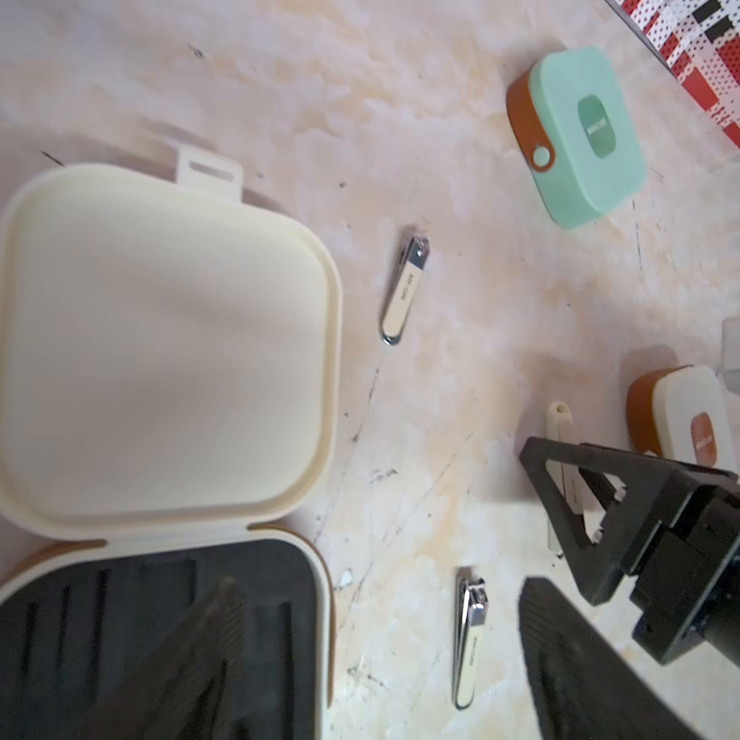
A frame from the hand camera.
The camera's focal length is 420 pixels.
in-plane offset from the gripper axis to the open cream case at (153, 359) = Left 8.1 centimetres, up 2.2 centimetres
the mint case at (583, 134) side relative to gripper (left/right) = Right
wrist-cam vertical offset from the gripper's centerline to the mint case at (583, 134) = Up 9.2 centimetres
